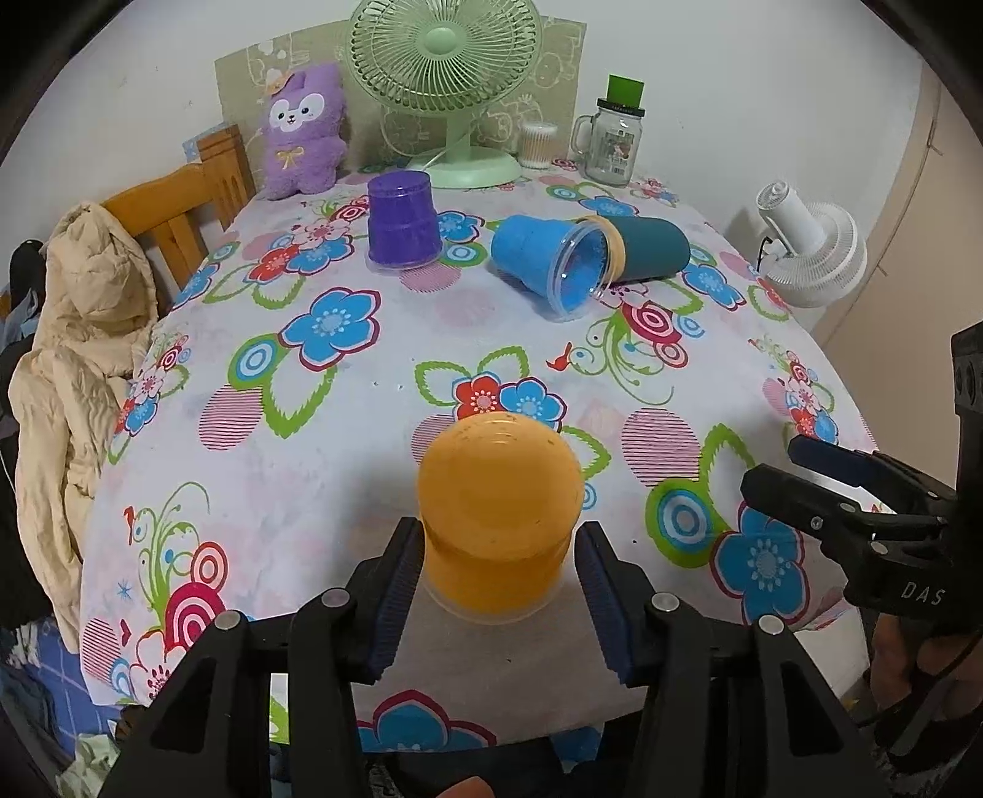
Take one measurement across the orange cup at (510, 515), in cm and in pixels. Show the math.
Real size ≈ 5.0 cm
Edges: (424, 525), (581, 507)
Size in pixels = √((581 − 424)² + (525 − 507)²) = 158 px
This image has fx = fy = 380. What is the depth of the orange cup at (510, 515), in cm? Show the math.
Distance = focal length × real size ÷ size in pixels = 380 × 5.0 ÷ 158 = 12.0 cm
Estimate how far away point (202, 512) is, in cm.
17.8
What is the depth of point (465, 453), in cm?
12.8
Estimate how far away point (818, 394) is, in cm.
26.1
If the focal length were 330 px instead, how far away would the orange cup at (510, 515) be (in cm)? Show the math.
Distance = focal length × real size ÷ size in pixels = 330 × 5.0 ÷ 158 = 10.4 cm
